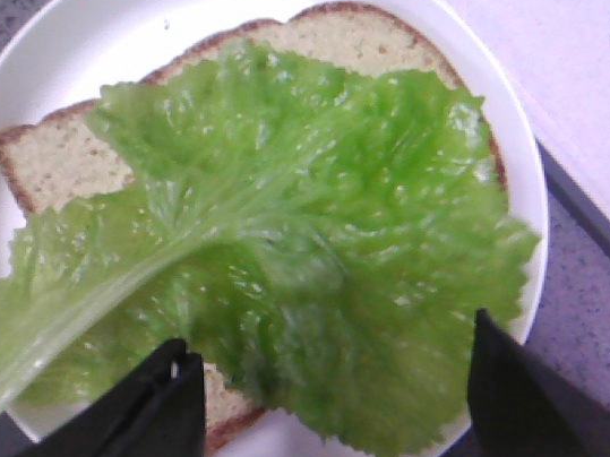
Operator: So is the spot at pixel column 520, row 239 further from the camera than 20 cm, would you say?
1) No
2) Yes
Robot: 1
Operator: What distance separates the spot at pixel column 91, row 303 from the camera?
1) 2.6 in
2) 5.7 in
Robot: 2
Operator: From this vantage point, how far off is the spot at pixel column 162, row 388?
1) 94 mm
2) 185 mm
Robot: 1
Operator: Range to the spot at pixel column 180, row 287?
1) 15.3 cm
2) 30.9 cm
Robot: 1
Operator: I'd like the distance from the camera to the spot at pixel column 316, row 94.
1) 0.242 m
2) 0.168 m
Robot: 2
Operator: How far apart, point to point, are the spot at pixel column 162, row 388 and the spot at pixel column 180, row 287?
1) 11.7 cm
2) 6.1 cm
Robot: 2
